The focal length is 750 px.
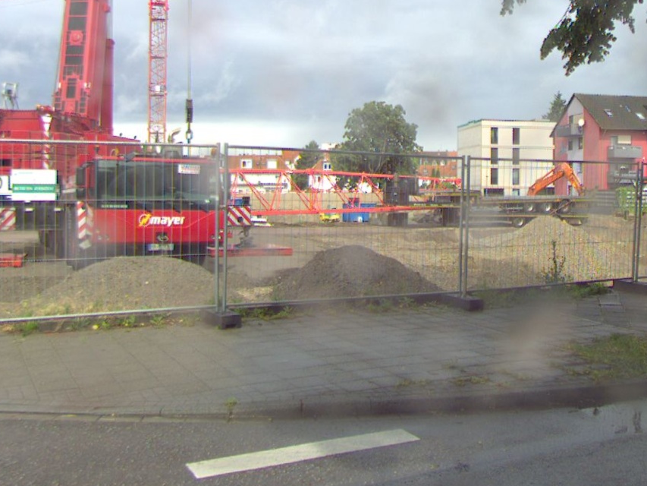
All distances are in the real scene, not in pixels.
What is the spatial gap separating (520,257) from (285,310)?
19.0 meters

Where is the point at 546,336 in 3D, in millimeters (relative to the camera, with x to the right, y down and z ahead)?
(2407, 967, 7968)

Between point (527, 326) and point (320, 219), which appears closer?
point (527, 326)

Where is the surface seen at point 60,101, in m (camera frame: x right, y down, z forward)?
(-8.28, -4.33, 23.95)

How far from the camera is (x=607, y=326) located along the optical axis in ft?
28.1

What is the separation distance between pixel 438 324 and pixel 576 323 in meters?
1.68

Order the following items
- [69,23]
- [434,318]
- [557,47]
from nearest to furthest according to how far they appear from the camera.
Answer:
[434,318] < [557,47] < [69,23]

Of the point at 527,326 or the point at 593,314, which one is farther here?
the point at 593,314

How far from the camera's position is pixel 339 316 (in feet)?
29.9

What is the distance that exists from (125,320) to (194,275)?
577 centimetres

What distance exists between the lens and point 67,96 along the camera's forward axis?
24.0 meters

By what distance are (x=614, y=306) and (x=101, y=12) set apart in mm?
20510

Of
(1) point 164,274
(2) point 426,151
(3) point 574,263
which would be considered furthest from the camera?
(3) point 574,263

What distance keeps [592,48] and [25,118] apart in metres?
15.7

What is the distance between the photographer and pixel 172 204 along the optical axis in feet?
52.7

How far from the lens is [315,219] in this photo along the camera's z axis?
43.8 metres

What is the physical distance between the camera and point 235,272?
669 inches

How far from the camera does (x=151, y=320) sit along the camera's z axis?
28.1 ft

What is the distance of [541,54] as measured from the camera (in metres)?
12.9

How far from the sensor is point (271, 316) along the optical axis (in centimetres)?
895

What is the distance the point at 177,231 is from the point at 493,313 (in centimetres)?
848

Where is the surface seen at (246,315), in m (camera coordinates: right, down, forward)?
(-0.88, 0.80, 8.84)

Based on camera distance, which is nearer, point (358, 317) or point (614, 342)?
point (614, 342)
